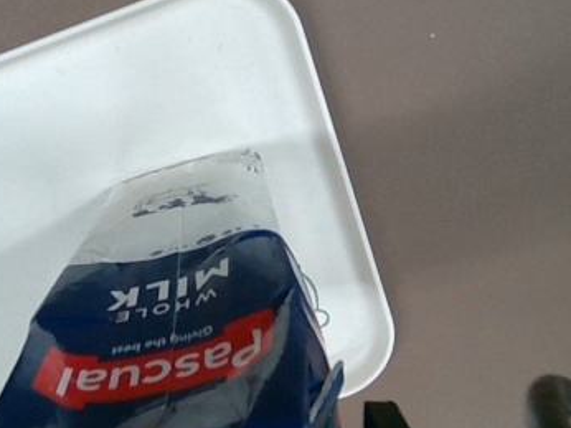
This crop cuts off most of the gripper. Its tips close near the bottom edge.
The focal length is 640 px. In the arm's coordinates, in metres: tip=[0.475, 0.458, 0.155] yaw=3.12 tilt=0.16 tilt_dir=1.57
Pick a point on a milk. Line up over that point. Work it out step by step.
Milk: pixel (180, 395)
Going straight down, the gripper lands at: (192, 218)
Offset right in the picture ~ 0.003 m
Offset up in the picture ~ 0.025 m (measured parallel to the ground, though from here the point appears below the landing spot)
Picture right, in the arm's axes = (cos(yaw), sin(yaw)) = (cos(3.12), sin(3.12)) = (-1.000, 0.022)
Picture up, in the arm's axes = (-sin(yaw), cos(yaw)) = (-0.022, -1.000)
Move = offset right * picture right + offset up * picture up = 0.003 * (-1.000, 0.022) + 0.025 * (-0.022, -1.000) = (-0.004, -0.025) m
Goal = tip + move = (0.475, 0.458) + (-0.004, -0.025) = (0.471, 0.433) m
Length of the move = sqrt((-0.004)**2 + (-0.025)**2) = 0.025 m
Lined up before the move (within 0.02 m)? 0.025 >= 0.02, so no
